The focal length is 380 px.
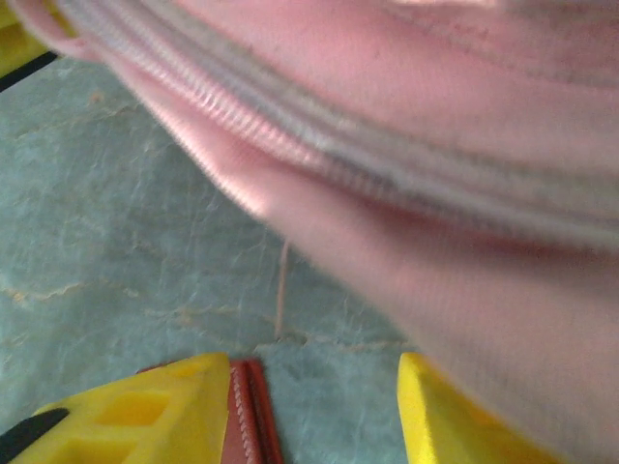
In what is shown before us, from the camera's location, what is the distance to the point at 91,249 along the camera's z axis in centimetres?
23.3

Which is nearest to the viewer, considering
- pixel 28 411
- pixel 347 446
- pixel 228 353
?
pixel 347 446

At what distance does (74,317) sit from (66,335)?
0.013 metres

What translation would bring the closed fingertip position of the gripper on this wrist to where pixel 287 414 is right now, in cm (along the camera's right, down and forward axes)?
(-1.1, 3.9, 5.7)

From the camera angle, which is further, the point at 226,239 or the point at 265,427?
the point at 226,239

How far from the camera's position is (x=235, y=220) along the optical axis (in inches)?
7.20

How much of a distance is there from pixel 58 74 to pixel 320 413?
12.69 inches

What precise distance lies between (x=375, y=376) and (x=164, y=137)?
17.5cm

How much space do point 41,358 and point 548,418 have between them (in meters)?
0.277

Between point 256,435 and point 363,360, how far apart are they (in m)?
0.052

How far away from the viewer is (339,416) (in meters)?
0.141

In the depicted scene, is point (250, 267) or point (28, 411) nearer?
point (250, 267)

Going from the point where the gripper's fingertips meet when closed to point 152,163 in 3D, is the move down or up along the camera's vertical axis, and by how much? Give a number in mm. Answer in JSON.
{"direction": "up", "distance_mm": 73}

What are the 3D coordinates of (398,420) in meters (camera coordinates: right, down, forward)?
(0.030, 0.067, 0.131)

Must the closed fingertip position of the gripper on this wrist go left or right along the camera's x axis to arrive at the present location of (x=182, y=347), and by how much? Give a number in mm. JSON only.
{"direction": "left", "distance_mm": 64}

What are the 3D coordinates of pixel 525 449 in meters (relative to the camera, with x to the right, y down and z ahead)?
(0.034, 0.035, 0.059)

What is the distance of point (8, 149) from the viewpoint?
0.316 metres

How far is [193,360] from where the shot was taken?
0.280 ft

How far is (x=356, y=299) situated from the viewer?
5.78 inches

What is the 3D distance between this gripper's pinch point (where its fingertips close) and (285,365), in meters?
0.066

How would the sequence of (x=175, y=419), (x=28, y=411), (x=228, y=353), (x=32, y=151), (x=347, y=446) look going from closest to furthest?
(x=175, y=419)
(x=347, y=446)
(x=228, y=353)
(x=28, y=411)
(x=32, y=151)

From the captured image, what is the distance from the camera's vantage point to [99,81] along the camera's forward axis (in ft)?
0.878

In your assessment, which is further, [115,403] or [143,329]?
[143,329]

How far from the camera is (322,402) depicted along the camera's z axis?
14.5 centimetres

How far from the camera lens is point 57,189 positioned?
26.5 centimetres

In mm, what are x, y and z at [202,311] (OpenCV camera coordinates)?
(-53, 40, 181)

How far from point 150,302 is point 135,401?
139 mm
